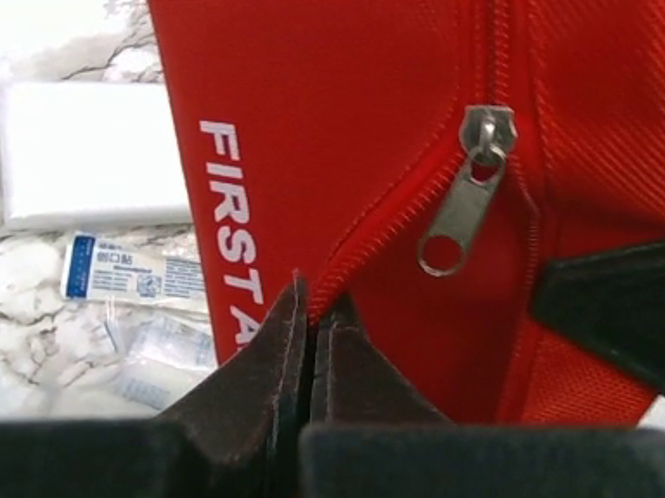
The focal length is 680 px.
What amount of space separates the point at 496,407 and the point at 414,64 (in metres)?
0.08

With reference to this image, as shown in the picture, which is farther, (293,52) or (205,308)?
(205,308)

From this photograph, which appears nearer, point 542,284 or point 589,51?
point 589,51

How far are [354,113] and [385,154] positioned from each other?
0.01 metres

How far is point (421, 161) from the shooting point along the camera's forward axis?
12.8 cm

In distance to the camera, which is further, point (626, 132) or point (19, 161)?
point (19, 161)

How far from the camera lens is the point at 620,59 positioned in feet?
0.35

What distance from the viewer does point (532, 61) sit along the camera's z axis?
0.365 feet

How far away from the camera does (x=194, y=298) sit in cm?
33.2

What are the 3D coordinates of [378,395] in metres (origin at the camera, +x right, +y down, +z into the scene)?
(0.006, 0.019, 0.087)

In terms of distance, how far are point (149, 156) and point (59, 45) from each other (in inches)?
3.09

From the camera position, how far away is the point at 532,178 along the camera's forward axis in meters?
0.12

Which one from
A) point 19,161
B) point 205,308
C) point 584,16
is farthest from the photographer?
point 205,308

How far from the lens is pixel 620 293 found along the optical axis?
0.13 meters

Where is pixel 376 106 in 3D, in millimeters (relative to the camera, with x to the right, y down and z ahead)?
(9, -28, 133)

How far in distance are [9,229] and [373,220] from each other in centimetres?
23.2

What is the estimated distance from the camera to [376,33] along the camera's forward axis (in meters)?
0.13

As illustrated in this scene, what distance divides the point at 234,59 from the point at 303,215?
0.127ft

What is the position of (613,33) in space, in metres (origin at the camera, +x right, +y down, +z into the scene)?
(0.045, -0.035, 0.106)

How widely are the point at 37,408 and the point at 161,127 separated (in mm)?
140

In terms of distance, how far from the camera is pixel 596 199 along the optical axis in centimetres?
12.2

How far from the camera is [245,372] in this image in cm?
9.7

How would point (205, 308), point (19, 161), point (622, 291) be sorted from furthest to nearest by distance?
point (205, 308)
point (19, 161)
point (622, 291)
